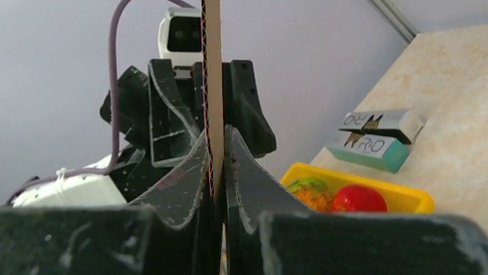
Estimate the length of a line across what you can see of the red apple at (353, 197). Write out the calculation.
Physical span ≈ 7.0 cm
Edges: (334, 197), (383, 198)
Apparent span = √((383 − 334)² + (198 − 197)²) = 49 px
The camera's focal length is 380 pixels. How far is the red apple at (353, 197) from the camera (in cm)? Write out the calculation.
Depth = focal length × physical span ÷ apparent span = 380 × 7.0 ÷ 49 = 54.3 cm
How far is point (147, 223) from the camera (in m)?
0.033
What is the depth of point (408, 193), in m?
0.499
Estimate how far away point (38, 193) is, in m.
0.513
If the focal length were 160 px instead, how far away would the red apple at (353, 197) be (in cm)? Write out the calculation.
Depth = focal length × physical span ÷ apparent span = 160 × 7.0 ÷ 49 = 22.9 cm
